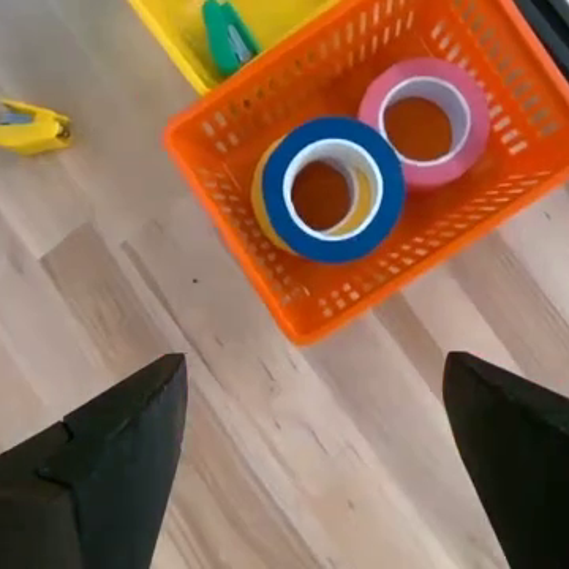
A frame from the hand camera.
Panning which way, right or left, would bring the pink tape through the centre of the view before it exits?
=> right
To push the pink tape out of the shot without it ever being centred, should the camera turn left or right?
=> left
